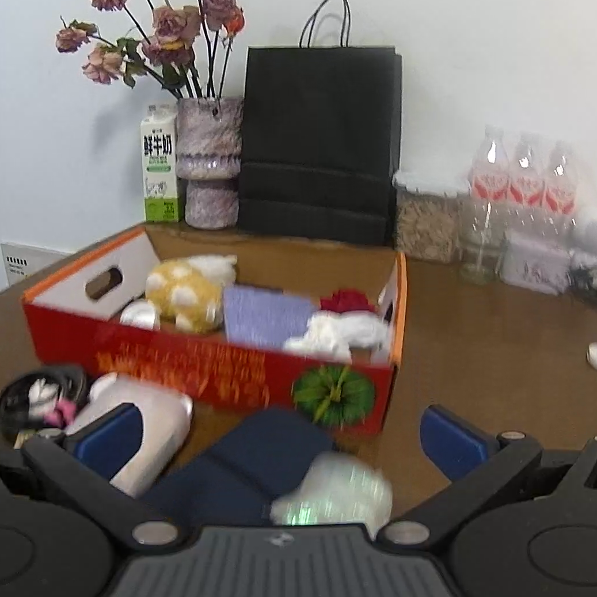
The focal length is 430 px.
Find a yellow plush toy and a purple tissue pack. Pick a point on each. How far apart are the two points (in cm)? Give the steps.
Yellow plush toy: pixel (184, 297), depth ≈ 40.7 cm
Purple tissue pack: pixel (261, 318), depth ≈ 40.5 cm
Gap in the image plane ≈ 7.7 cm
Depth gap = 40.7 - 40.5 = 0.2 cm
Straight-line distance = √(gap in the image plane² + depth gap²) = √(7.7² + 0.2²) = 7.7 cm
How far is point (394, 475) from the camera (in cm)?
27.3
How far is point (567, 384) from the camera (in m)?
0.357
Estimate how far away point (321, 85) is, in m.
0.595
